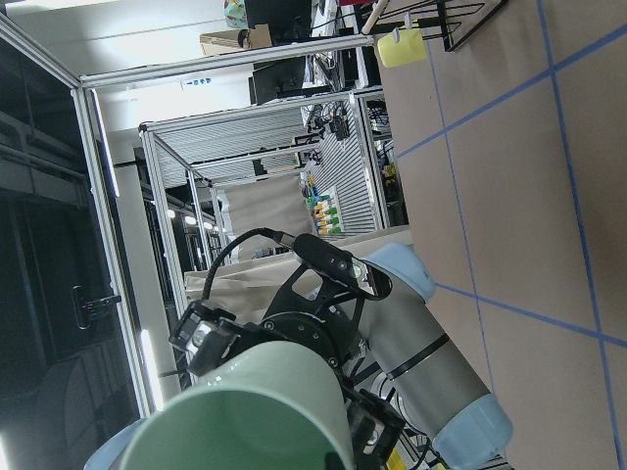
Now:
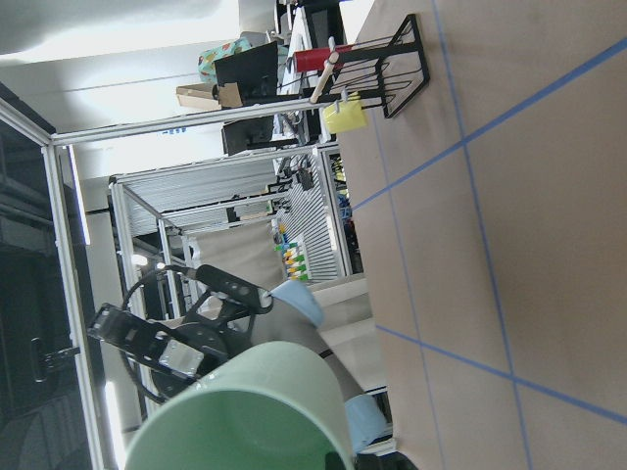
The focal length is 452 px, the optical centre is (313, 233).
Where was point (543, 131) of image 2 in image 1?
out of view
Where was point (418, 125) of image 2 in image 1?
[490, 56]
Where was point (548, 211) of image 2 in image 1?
out of view
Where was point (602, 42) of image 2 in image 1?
out of view
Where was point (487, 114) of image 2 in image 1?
[589, 33]
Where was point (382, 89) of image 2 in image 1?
[443, 16]
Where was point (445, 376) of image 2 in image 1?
[504, 332]
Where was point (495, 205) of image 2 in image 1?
[590, 142]
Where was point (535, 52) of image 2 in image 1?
out of view
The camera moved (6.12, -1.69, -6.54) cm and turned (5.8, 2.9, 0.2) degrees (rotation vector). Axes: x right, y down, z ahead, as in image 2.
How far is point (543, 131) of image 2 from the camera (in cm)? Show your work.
In image 1: out of view, so can't triangulate
Estimated depth ~ 57.3 cm
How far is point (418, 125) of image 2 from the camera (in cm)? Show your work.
In image 1: (490, 56)
Lens distortion: small
Corrected for the turn = (490, 56) rotated by (-5.8, -2.9, -0.2) degrees = (458, 109)
Disparity in x = 458 - 418 = 40 px
Pixels from centre = 458 - 313 = 145 px
Depth = (focal length * move right - pixels from centre * move ahead) / disparity = (452 * 6.12 - 145 * (-6.54)) / 40 = (2766.24 - (-948.3)) / 40 = 3714.54 / 40 = 92.9 cm
